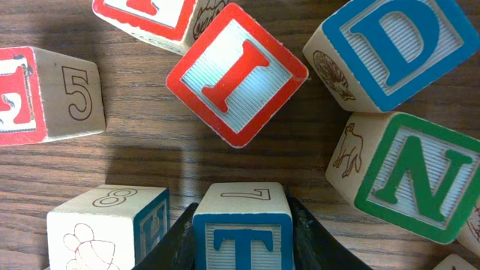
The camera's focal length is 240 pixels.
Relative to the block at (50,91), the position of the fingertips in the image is lower.
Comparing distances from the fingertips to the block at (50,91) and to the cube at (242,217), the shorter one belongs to the cube.
